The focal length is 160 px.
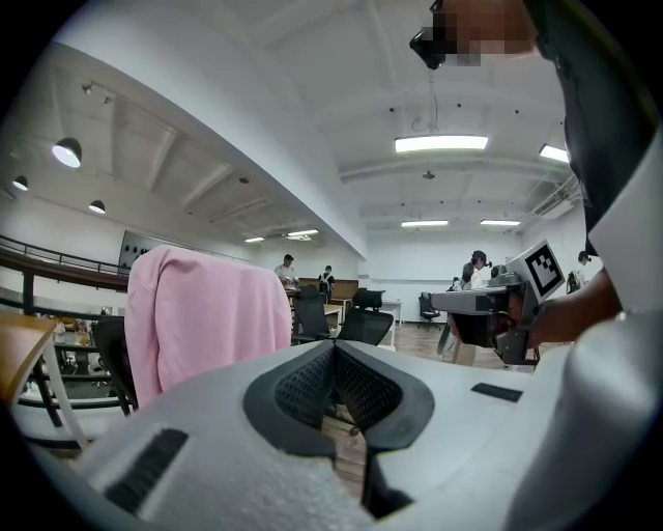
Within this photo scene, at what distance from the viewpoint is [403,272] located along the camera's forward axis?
17.503ft

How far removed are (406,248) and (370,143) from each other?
3.888m

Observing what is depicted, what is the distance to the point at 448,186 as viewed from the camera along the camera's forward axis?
10.706 ft

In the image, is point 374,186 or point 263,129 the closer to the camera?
point 263,129

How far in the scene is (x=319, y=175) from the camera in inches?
101.39

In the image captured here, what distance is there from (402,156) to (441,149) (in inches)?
32.46

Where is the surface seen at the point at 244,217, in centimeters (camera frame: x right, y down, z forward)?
(-336.2, -184.7, 562.1)

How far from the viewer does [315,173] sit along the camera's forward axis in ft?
8.008

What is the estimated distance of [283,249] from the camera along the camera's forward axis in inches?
278.42

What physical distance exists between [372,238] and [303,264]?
3114 millimetres

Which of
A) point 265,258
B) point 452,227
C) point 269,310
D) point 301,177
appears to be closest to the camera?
point 269,310

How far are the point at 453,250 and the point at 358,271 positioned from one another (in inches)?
141.13

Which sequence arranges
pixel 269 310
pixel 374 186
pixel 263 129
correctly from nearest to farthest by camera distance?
pixel 269 310, pixel 263 129, pixel 374 186

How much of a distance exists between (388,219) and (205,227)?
7407mm

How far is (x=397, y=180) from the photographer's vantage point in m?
3.470

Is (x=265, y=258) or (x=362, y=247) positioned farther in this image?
(x=265, y=258)

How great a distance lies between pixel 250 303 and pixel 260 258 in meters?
7.803

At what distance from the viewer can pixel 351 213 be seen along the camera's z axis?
4.157 metres

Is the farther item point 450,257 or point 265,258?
point 265,258

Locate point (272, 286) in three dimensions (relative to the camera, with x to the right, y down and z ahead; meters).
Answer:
(-0.142, 0.057, 0.376)

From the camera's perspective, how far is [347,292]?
5.883 meters

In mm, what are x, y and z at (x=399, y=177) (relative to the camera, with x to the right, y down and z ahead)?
(1690, -2097, 3347)

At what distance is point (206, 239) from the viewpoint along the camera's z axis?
224.84 inches
